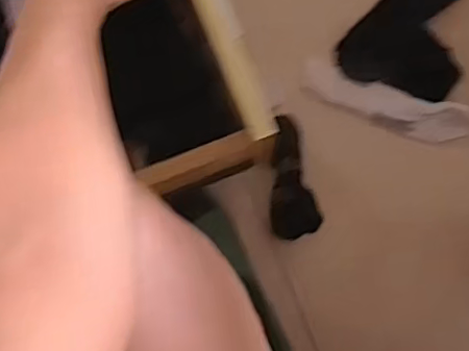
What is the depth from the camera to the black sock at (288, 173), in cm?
72.3
